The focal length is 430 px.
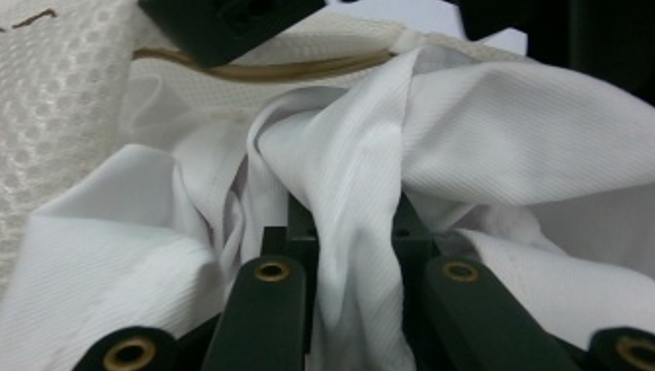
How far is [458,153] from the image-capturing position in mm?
89

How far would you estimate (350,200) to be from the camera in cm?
7.9

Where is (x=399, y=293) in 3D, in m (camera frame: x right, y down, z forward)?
(0.012, 0.019, 0.075)

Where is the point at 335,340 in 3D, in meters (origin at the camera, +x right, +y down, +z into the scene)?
(0.001, 0.029, 0.079)

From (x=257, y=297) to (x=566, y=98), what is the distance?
0.070m

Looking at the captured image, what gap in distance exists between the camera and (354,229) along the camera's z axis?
3.09 inches

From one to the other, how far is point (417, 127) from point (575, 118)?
3.1cm

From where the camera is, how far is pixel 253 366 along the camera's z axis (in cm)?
4.9

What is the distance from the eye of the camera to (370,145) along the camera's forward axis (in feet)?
0.271

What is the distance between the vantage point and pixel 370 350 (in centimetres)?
7.6

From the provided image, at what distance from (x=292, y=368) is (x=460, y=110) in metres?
0.061

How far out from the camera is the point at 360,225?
78 millimetres

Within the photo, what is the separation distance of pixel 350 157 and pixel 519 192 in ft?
0.117

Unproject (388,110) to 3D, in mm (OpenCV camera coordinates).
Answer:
(12, -15, 85)

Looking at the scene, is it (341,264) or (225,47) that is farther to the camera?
(225,47)

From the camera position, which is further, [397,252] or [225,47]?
[225,47]

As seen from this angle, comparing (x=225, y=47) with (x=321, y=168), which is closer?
(x=321, y=168)

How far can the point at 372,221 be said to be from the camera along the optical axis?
7.8cm

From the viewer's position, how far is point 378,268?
75 millimetres

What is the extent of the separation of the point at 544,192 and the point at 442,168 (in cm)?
2.1
